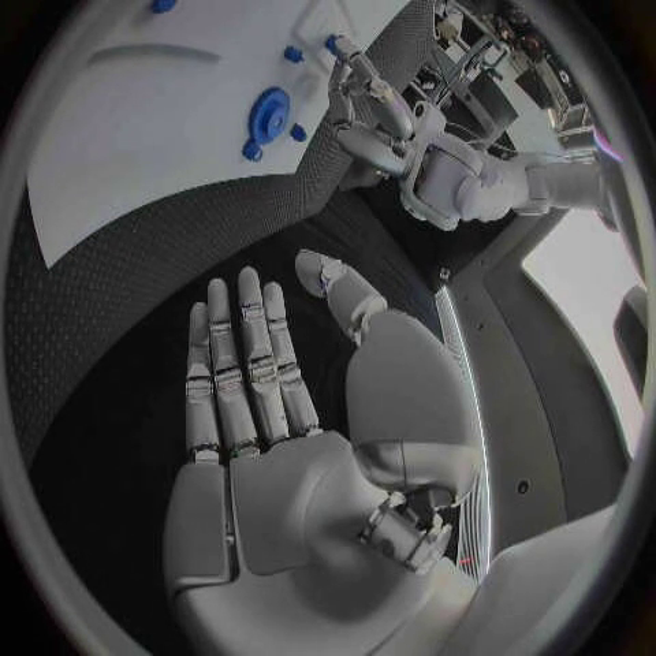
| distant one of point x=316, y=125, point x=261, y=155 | Point x=316, y=125. |
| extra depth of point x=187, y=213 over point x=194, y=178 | 2.7 centimeters. |
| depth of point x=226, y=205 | 22.4 centimeters. |
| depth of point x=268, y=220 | 37.3 centimeters. |
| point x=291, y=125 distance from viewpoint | 20.7 centimeters. |
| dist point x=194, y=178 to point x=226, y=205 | 8.3 centimeters. |
